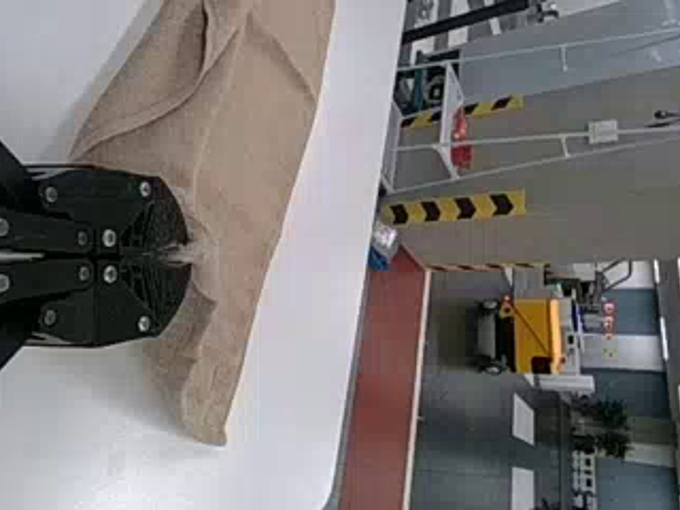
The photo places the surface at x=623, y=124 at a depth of 2.19 meters.
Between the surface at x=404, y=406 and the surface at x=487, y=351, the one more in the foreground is the surface at x=404, y=406.
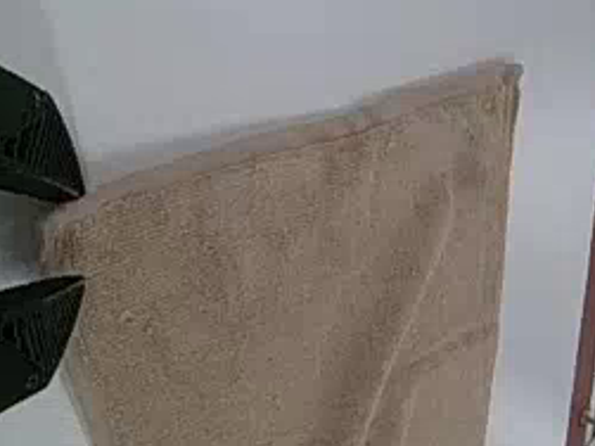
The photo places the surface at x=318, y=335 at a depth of 0.30 meters.
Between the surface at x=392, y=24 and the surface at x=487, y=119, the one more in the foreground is the surface at x=392, y=24.
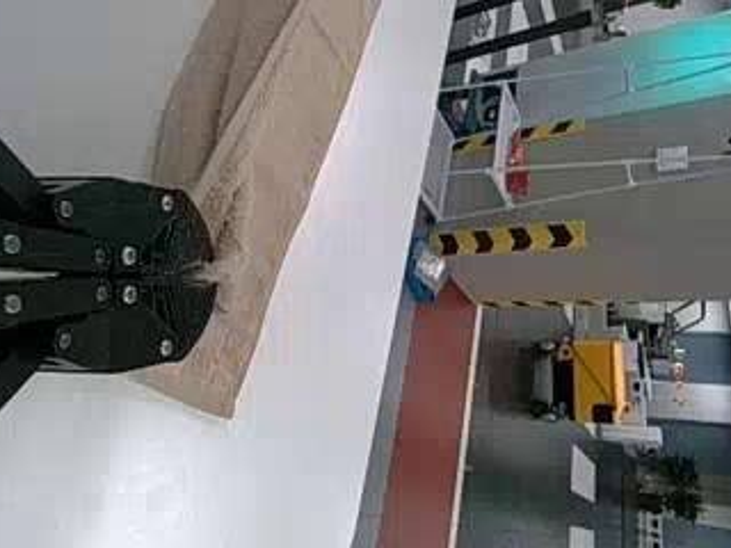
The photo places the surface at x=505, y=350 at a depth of 3.93 meters.
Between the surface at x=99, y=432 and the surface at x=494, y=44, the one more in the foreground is the surface at x=99, y=432.
